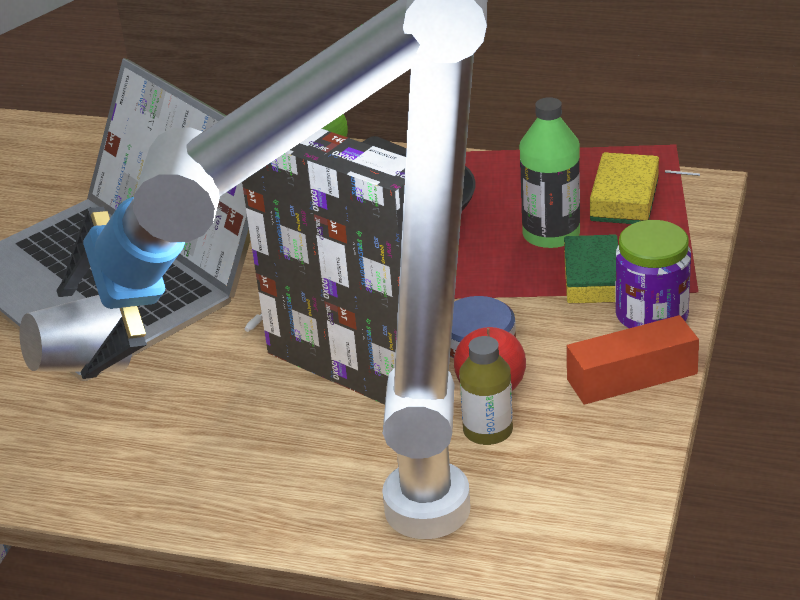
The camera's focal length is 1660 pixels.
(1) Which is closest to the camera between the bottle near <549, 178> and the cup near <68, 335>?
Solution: The cup is the nearer one.
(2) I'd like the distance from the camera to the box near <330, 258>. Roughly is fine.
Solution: Maybe 171 cm.
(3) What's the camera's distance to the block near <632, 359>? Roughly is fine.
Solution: Around 174 cm.
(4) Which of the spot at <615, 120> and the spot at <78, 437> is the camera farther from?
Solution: The spot at <615, 120>, by depth.
